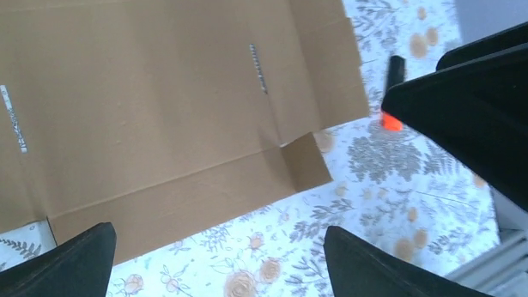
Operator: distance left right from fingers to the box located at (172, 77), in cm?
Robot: 5.3 cm to the left to line up with the box located at (172, 77).
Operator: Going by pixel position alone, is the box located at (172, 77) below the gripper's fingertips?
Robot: No.
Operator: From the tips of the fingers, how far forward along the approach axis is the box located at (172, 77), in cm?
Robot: Estimated 24.4 cm.
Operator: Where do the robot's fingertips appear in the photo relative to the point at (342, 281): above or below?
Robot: In the photo, the robot's fingertips are above the point at (342, 281).
